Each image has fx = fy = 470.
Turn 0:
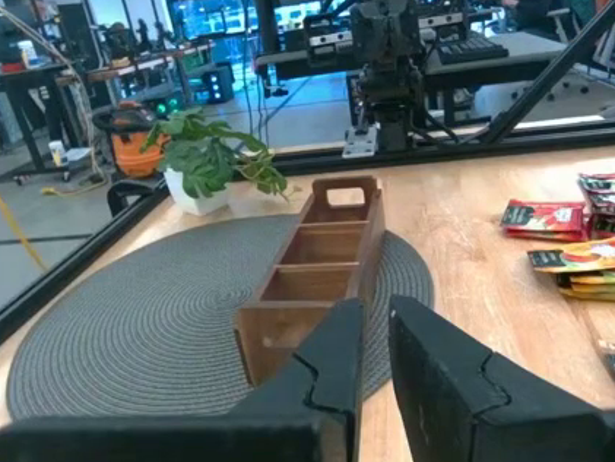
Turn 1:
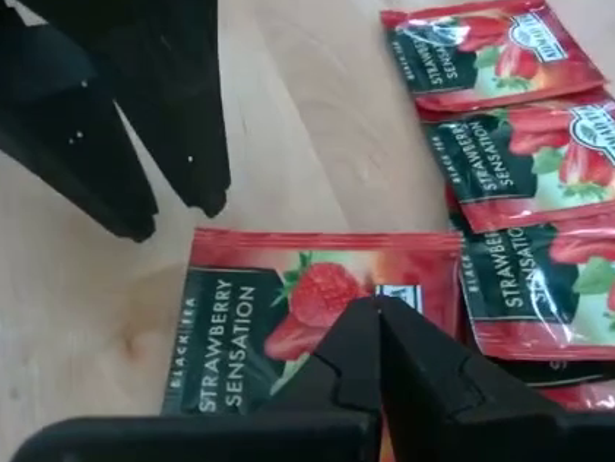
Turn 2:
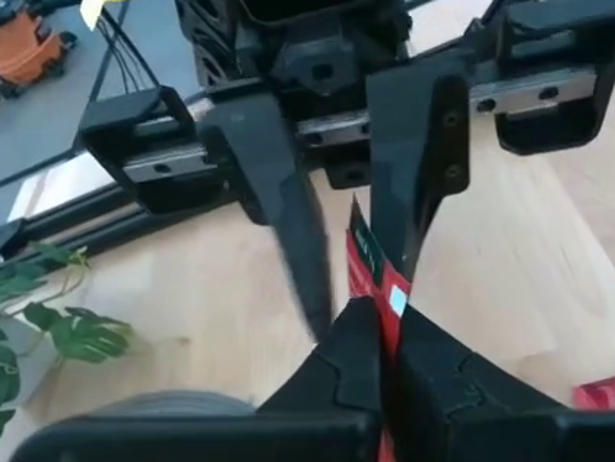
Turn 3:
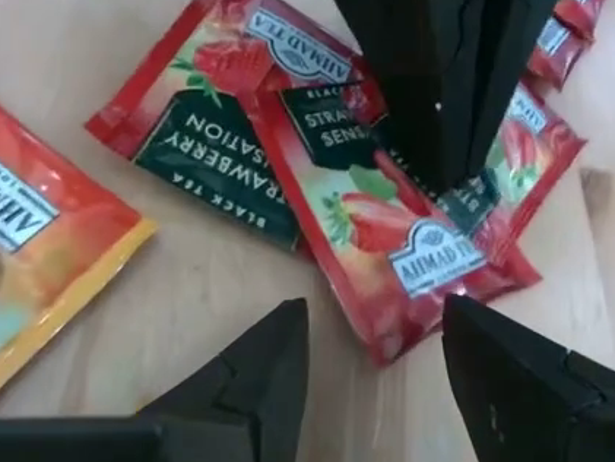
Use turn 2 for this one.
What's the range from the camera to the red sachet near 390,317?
Approx. 0.090 m
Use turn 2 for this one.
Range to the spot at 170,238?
Approx. 0.436 m
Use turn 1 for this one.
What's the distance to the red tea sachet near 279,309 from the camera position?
Approx. 0.128 m
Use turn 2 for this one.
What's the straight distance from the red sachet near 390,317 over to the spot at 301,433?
Approx. 0.058 m
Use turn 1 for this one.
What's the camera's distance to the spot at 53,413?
Approx. 0.126 m
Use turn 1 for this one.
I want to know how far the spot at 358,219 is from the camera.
Approx. 0.151 m
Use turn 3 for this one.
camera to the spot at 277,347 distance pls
Approx. 0.079 m
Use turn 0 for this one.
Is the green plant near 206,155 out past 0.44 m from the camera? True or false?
True
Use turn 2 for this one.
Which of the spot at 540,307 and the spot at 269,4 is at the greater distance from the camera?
The spot at 540,307
